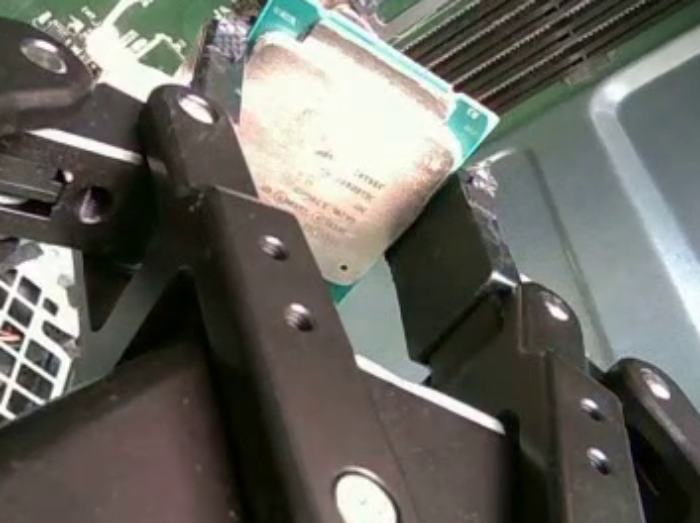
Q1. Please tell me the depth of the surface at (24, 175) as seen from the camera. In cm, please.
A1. 10.6 centimetres

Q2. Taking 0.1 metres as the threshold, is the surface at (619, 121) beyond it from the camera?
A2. yes

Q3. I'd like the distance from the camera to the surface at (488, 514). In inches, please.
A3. 3.4 inches

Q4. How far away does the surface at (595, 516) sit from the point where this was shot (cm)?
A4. 8.6 centimetres

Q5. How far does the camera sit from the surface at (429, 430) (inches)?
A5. 3.6 inches

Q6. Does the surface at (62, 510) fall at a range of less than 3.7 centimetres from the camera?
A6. no

